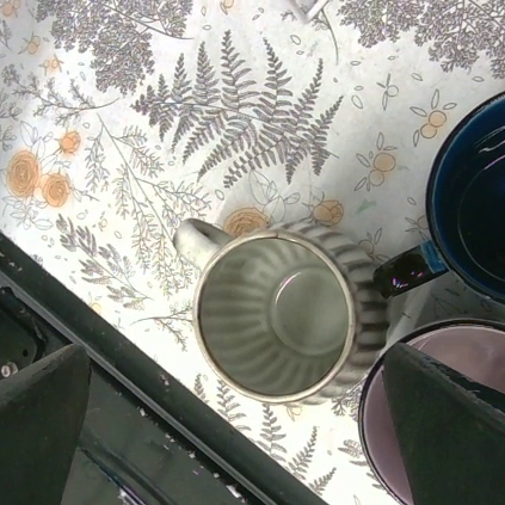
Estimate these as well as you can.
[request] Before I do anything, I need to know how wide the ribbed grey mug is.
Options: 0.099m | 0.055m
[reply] 0.099m
